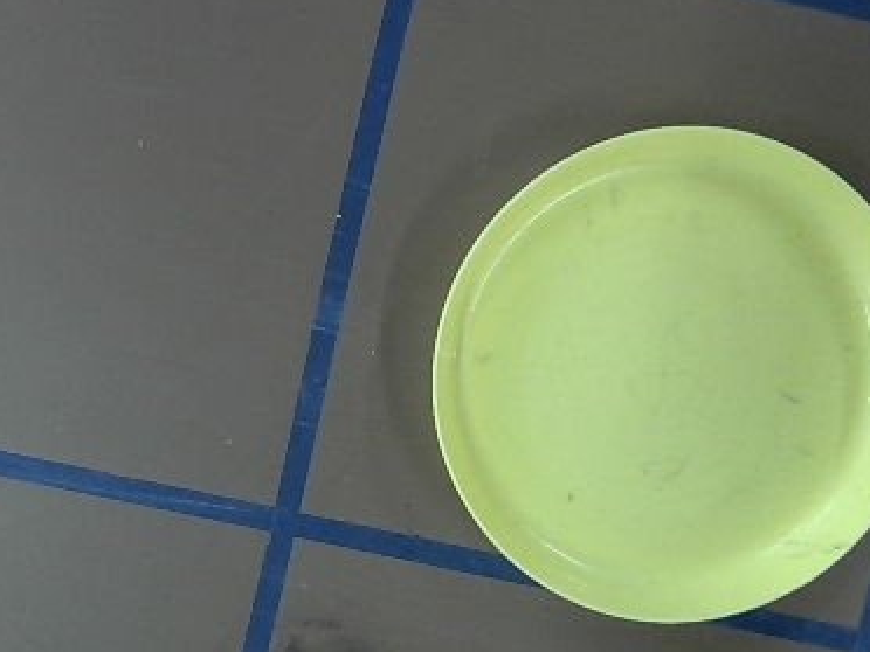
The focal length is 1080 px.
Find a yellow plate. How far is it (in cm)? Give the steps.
Pixel: (679, 354)
Opposite edges: (680, 127), (680, 620)
Size in the image = 620 - 127 = 493 px
Actual size ~ 18.5 cm
Depth = focal length * actual size / size in the image = 1080 * 18.5 / 493 = 40.5 cm
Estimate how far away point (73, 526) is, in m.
0.42
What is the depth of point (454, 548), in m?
0.42
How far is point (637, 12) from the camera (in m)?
0.40
